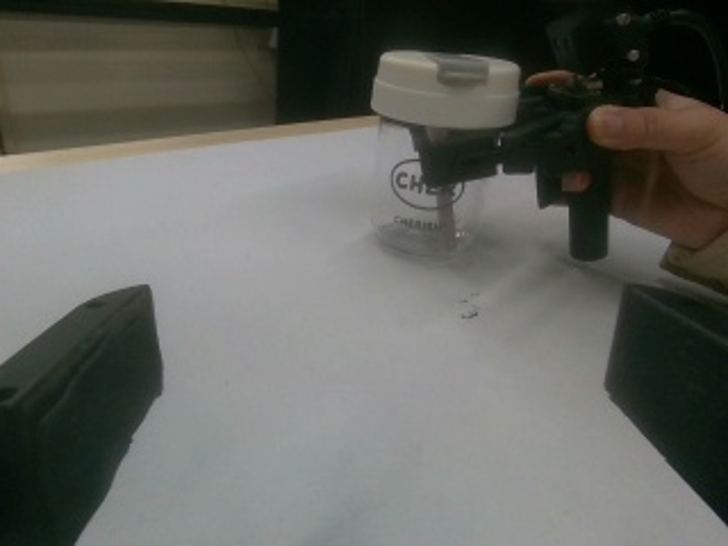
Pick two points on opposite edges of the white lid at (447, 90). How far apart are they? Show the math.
Actual size ≈ 7.9 cm
Edges: (373, 84), (518, 97)
Size in pixels = √((518 − 373)² + (97 − 84)²) = 146 px
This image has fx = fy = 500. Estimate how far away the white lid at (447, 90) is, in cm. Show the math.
Depth = focal length × actual size ÷ size in pixels = 500 × 7.9 ÷ 146 = 27.1 cm
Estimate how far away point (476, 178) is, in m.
0.266
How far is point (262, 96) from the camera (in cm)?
190.4
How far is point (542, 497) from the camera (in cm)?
17.3
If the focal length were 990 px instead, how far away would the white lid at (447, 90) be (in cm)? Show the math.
Depth = focal length × actual size ÷ size in pixels = 990 × 7.9 ÷ 146 = 53.6 cm
